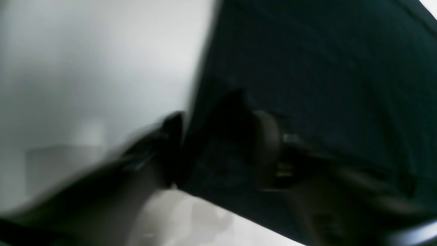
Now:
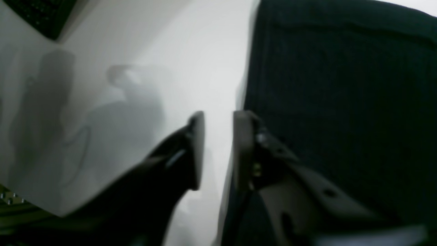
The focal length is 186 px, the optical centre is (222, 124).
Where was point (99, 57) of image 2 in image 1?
out of view
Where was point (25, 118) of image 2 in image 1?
out of view
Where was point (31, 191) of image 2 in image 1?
out of view
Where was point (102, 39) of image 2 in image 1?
out of view
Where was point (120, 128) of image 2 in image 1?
out of view
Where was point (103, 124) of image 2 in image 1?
out of view
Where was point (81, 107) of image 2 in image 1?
out of view
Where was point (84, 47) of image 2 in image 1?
out of view
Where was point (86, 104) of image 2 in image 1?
out of view
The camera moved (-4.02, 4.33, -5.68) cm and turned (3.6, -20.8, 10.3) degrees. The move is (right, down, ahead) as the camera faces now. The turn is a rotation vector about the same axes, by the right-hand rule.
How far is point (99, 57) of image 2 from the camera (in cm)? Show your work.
In image 1: out of view, so can't triangulate
Depth ≈ 21.5 cm
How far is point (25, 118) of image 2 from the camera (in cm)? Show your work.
In image 1: out of view, so can't triangulate
Depth ≈ 21.0 cm
